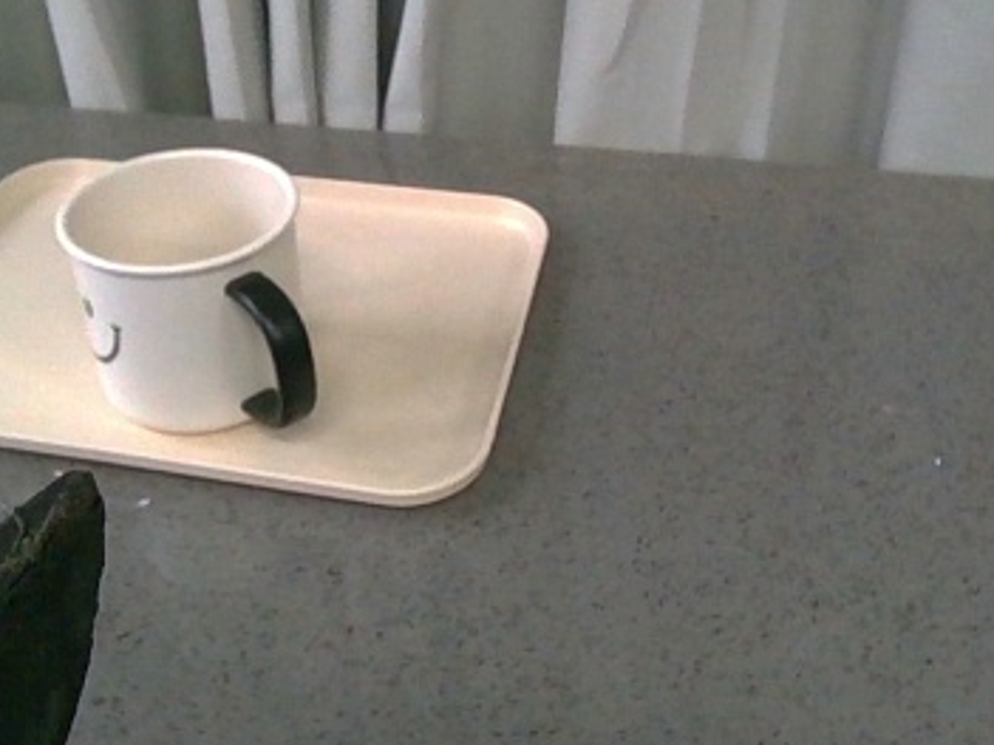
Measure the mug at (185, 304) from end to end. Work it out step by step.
Physical size ≈ 12.1 cm
Endpoints: (170, 154), (198, 430)
Apparent size = √((198 − 170)² + (430 − 154)²) = 277 px
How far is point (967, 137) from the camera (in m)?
0.64
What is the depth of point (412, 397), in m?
0.49
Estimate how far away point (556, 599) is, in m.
0.40
